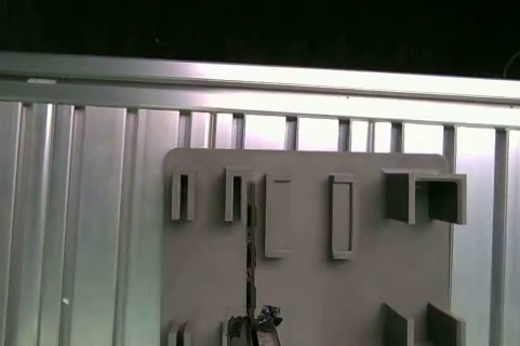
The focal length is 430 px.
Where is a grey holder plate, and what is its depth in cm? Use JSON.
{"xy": [352, 230], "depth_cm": 29.7}
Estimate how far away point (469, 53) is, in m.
1.131
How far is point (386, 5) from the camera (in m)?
1.124
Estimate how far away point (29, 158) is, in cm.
31.6
